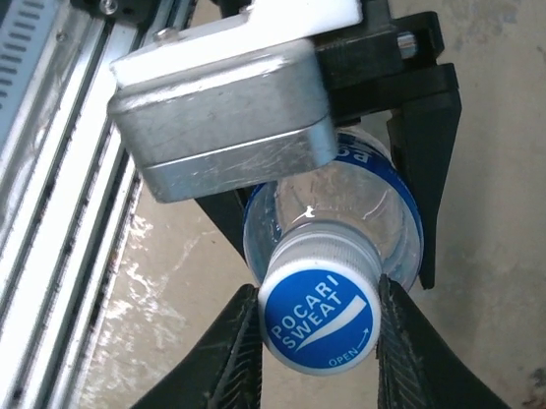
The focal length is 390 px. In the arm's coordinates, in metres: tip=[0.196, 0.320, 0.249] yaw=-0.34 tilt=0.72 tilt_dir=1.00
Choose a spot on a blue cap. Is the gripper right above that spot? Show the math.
Blue cap: at (320, 318)
Spot straight below the gripper: (320, 302)
Error right in the picture ≈ -0.002 m
Error up in the picture ≈ -0.003 m
Picture right, in the arm's axes = (cos(yaw), sin(yaw)) = (cos(-0.34), sin(-0.34)) = (0.943, -0.333)
Picture up, in the arm's axes = (-sin(yaw), cos(yaw)) = (0.333, 0.943)
Move = error right * picture right + error up * picture up = -0.002 * (0.943, -0.333) + (-0.003) * (0.333, 0.943) = (-0.003, -0.002) m
Target = tip + move = (0.196, 0.320) + (-0.003, -0.002) = (0.193, 0.318) m
Distance to move = sqrt((-0.003)^2 + (-0.002)^2) = 0.004 m
Lined up (within 0.02 m)? 0.004 < 0.02, so yes
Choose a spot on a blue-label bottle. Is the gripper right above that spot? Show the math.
Blue-label bottle: at (339, 195)
Spot straight below the gripper: (320, 302)
Error right in the picture ≈ 0.010 m
Error up in the picture ≈ 0.030 m
Picture right, in the arm's axes = (cos(yaw), sin(yaw)) = (cos(-0.34), sin(-0.34)) = (0.943, -0.333)
Picture up, in the arm's axes = (-sin(yaw), cos(yaw)) = (0.333, 0.943)
Move = error right * picture right + error up * picture up = 0.010 * (0.943, -0.333) + 0.030 * (0.333, 0.943) = (0.019, 0.025) m
Target = tip + move = (0.196, 0.320) + (0.019, 0.025) = (0.215, 0.345) m
Distance to move = sqrt(0.019^2 + 0.025^2) = 0.031 m
Lined up (within 0.02 m)? 0.031 >= 0.02, so no
